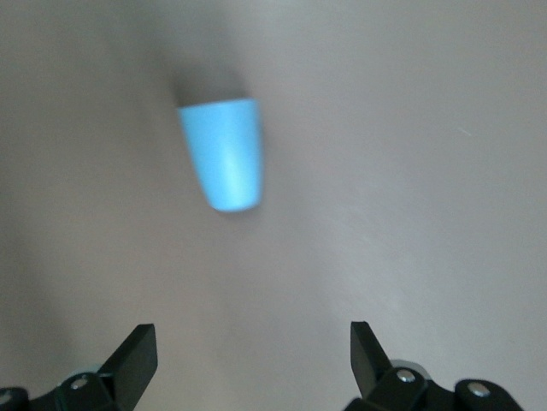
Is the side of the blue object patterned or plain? Plain, with no pattern
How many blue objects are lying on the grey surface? There is one blue object on the surface.
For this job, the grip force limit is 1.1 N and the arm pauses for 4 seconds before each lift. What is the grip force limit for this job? 1.1 N
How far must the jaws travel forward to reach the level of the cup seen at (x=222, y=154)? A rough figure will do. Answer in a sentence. The approach depth from the fingertips to the cup seen at (x=222, y=154) is about 199 mm.
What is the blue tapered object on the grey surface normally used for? It looks like a cup, which is normally used for holding drinks.
